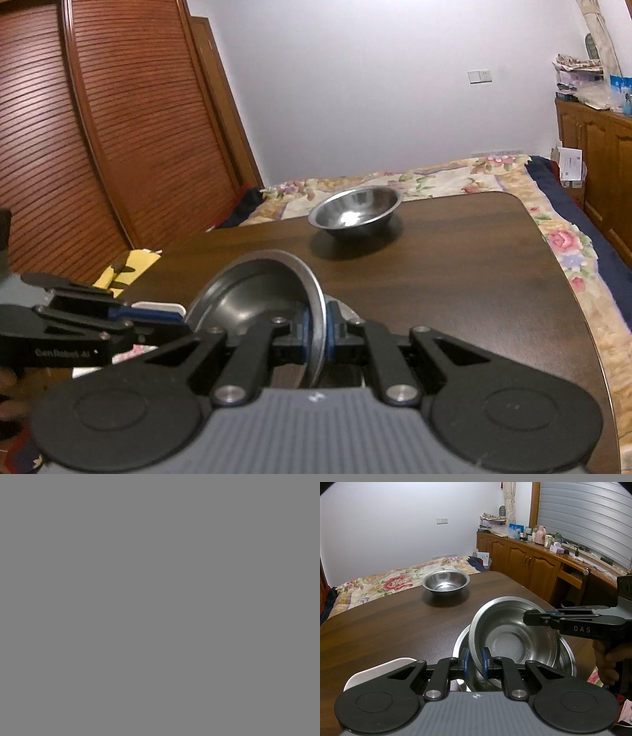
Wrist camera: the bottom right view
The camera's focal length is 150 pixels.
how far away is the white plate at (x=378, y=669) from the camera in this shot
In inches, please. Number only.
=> 6.5
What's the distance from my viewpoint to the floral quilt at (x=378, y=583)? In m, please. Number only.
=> 1.004
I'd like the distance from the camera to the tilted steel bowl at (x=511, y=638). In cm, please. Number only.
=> 20.2
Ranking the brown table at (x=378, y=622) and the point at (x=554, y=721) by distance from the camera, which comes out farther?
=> brown table at (x=378, y=622)
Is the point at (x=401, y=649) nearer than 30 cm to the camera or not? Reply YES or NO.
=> YES
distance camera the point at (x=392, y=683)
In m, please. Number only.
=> 0.061
